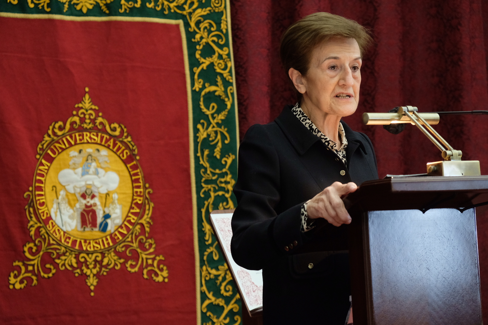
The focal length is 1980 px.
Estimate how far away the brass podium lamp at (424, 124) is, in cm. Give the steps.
Edge pixels: (362, 114), (480, 174)
Real size ~ 27.7 cm
Size in pixels = sqrt((480 - 362)**2 + (174 - 114)**2) = 132 px
Depth = focal length * real size / size in pixels = 1980 * 27.7 / 132 = 415.5 cm
